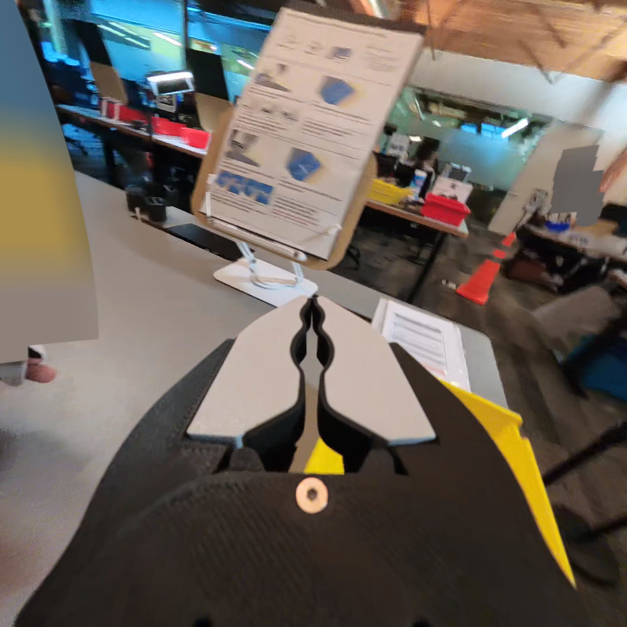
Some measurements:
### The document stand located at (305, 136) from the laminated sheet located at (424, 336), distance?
I get 49.1 centimetres.

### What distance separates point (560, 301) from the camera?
202.6 centimetres or so.

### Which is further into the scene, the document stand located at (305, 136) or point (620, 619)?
My answer is point (620, 619).

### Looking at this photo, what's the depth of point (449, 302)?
Depth: 258.9 centimetres.

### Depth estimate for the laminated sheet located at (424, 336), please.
Roughly 62.4 centimetres from the viewpoint.

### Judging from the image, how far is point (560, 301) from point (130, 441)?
The distance is about 276.9 centimetres.

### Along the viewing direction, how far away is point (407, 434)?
Roughly 6.6 centimetres.

